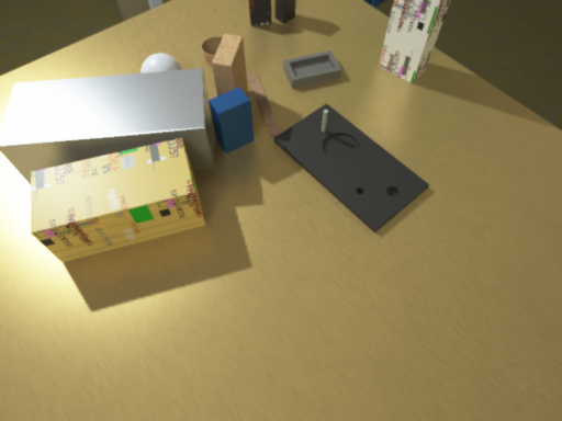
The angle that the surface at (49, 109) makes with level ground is 0 deg.
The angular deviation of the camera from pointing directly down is 31 deg.
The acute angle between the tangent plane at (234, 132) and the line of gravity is 0 deg.
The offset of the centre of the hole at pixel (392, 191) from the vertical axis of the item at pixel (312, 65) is 23.8 cm.
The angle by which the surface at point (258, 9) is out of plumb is 0 deg.
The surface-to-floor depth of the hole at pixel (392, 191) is 0.7 cm.
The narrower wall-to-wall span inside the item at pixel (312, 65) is 3.0 cm.
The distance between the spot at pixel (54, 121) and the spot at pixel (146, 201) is 15.9 cm.
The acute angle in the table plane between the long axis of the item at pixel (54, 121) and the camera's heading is 83 deg.
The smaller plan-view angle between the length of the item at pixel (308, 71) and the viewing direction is 73 deg.
